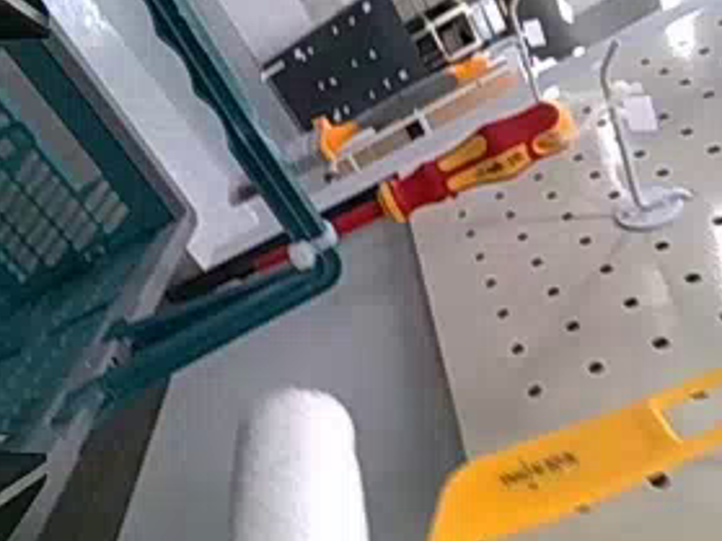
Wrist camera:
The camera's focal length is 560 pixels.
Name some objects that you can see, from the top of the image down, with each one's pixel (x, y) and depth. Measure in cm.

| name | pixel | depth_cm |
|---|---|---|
| red yellow screwdriver | [505, 148] | 27.3 |
| metal pegboard hook | [653, 208] | 30.5 |

